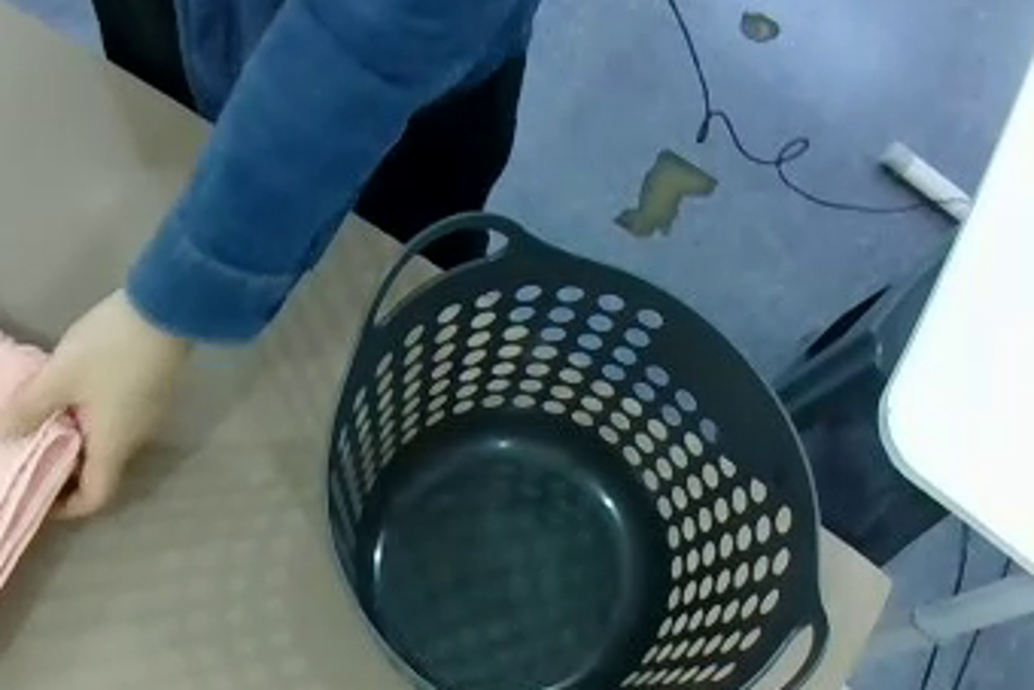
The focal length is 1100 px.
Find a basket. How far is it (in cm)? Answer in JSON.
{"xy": [573, 512], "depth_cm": 72.8}
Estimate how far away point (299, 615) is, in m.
0.693
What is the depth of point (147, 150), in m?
0.774
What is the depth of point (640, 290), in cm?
55.9
